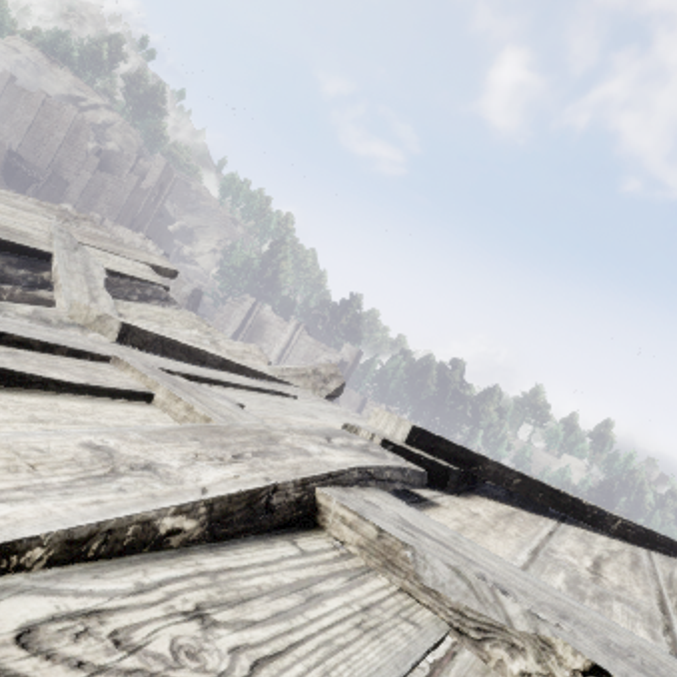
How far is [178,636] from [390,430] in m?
3.28

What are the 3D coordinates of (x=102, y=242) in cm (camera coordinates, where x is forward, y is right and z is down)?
(813, -309, -125)

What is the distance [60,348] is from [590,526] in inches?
161

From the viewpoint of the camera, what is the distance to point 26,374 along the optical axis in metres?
2.43

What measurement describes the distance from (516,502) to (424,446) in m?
1.10

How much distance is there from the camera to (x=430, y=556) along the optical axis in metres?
1.86

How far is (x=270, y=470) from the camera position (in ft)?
6.87

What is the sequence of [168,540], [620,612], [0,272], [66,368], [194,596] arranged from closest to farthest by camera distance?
[194,596] → [168,540] → [620,612] → [66,368] → [0,272]

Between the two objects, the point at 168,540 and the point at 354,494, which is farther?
the point at 354,494

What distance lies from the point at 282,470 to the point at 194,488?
51 cm

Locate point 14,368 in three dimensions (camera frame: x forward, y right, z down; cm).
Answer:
(244, -127, 12)

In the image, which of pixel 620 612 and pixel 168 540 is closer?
pixel 168 540

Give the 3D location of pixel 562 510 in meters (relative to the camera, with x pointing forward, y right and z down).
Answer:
(4.73, 1.58, 1.22)

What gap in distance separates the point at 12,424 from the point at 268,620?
1.15 metres

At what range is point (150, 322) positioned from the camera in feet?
22.5

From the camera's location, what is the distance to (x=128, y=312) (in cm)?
673

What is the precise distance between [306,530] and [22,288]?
190 inches

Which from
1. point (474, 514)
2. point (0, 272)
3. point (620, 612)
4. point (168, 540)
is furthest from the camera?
point (0, 272)

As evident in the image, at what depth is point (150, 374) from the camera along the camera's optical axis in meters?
3.40

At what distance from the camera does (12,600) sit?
1.00m

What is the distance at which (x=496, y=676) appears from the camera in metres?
1.59

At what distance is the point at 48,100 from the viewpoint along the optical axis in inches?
2773

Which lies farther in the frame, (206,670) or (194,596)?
(194,596)
